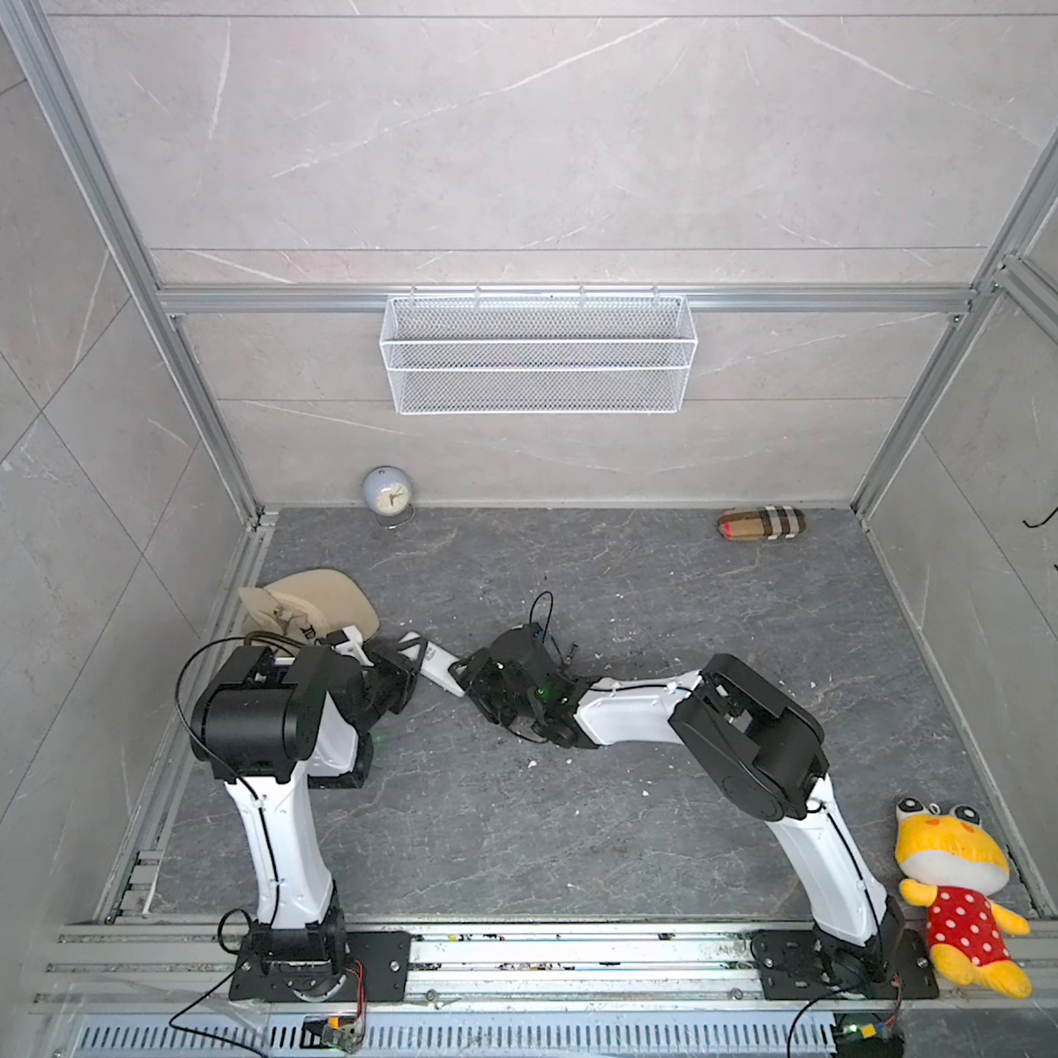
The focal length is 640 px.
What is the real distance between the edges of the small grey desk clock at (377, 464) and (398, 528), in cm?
12.3
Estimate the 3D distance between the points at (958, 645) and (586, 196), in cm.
88.4
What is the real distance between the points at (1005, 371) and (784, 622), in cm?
47.7
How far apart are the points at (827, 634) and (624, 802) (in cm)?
45.4
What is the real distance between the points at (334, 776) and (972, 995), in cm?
76.8
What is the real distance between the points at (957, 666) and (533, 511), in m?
0.75
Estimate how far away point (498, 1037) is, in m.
0.71
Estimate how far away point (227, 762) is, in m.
0.56
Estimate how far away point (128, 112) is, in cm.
77.1
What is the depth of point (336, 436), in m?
1.14
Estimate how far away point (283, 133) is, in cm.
78.1
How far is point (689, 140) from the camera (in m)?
0.79
